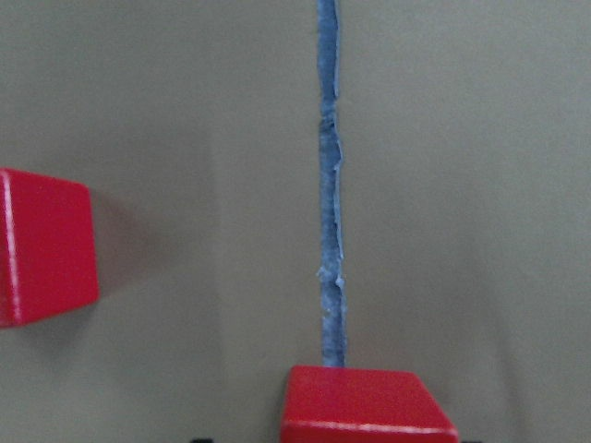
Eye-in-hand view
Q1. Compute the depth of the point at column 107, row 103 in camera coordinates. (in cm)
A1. 17.9 cm

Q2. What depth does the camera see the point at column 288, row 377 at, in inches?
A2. 6.8 in

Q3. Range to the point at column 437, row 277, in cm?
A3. 17.0 cm

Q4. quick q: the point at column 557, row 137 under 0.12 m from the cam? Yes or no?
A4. no

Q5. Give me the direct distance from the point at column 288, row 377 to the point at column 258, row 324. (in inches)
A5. 1.0 in

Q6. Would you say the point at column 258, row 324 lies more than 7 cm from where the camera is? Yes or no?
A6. yes

